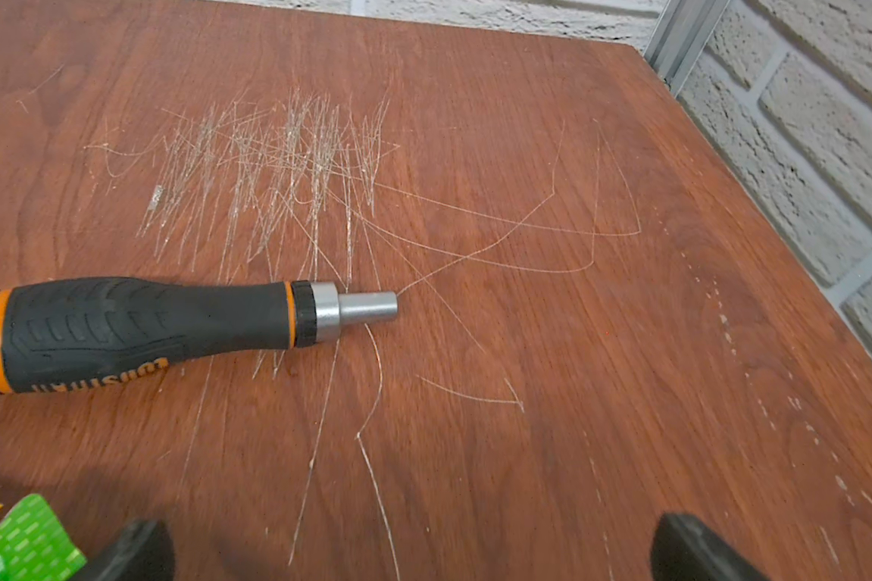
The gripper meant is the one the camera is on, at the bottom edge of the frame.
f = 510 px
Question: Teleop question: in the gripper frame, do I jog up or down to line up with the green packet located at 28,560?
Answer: Down.

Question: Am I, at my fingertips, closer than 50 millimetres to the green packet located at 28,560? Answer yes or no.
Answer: No.

